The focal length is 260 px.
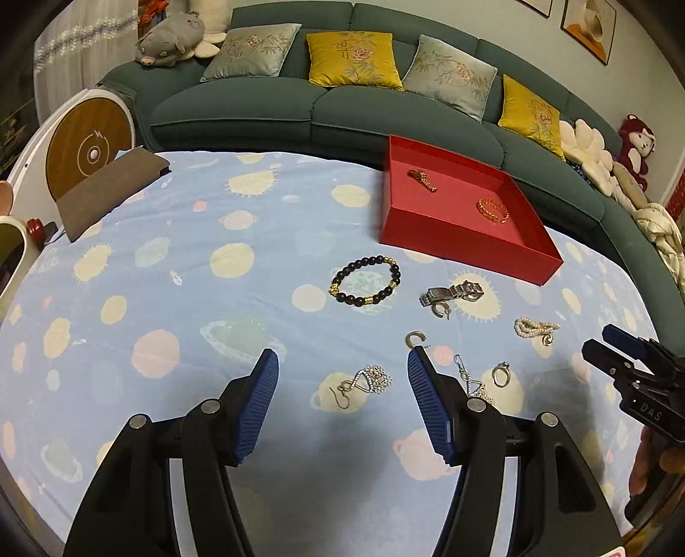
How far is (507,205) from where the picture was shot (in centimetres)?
39.6

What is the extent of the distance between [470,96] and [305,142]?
0.806 metres

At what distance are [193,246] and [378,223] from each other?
21.0 centimetres

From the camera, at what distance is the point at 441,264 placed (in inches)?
10.93

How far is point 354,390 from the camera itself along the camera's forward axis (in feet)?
0.604

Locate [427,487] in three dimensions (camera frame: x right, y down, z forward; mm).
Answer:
(59, 141, 142)

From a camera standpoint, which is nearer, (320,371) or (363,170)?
(320,371)

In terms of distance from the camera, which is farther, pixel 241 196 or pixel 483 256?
pixel 241 196

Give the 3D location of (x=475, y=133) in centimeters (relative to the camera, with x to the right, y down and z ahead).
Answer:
(48.3, -56.5, 76.8)

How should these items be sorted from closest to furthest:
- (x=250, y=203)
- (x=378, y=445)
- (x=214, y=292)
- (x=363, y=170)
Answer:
(x=378, y=445) → (x=214, y=292) → (x=250, y=203) → (x=363, y=170)

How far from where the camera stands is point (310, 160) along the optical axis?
1.240 feet

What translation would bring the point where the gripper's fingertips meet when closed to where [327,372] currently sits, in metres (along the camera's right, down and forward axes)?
(-0.012, 0.028, 0.059)

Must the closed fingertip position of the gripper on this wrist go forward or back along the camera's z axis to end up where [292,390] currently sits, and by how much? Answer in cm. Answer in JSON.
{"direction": "forward", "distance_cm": 4.6}

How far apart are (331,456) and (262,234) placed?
0.218 metres

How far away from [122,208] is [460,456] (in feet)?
1.438

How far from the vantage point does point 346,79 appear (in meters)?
0.867

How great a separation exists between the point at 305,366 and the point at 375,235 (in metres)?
0.166

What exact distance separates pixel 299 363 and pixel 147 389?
126 mm

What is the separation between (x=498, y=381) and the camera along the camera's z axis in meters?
0.200

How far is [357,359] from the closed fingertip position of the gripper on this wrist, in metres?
0.073

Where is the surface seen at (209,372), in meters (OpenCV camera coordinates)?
(-0.100, 0.063, 0.172)

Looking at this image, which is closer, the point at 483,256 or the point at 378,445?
the point at 378,445

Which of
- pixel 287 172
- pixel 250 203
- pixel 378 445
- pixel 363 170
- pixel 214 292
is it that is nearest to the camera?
pixel 378 445

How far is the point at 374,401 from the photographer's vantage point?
0.181 metres

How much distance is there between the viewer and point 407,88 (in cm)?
95.1

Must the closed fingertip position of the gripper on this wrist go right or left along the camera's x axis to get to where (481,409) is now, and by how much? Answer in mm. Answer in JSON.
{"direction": "right", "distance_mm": 45}

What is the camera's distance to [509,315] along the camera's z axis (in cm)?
24.9
